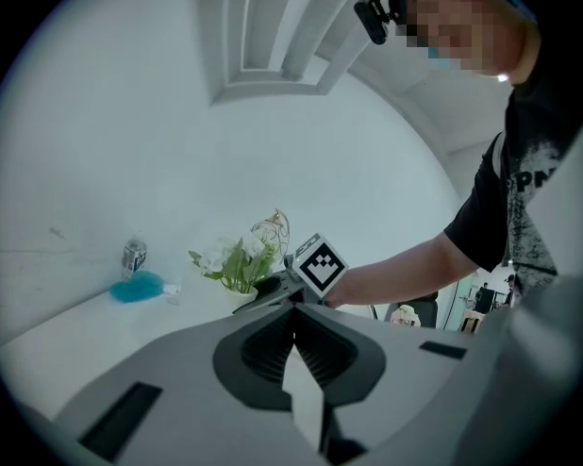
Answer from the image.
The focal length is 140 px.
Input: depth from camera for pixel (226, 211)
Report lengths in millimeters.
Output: 505 millimeters
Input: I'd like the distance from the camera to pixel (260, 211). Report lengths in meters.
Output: 0.542 meters
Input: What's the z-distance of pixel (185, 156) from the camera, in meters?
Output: 0.456 meters
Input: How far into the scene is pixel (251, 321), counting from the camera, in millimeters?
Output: 75 millimeters
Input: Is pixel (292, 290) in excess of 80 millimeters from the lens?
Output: Yes
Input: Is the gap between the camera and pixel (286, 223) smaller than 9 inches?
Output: No
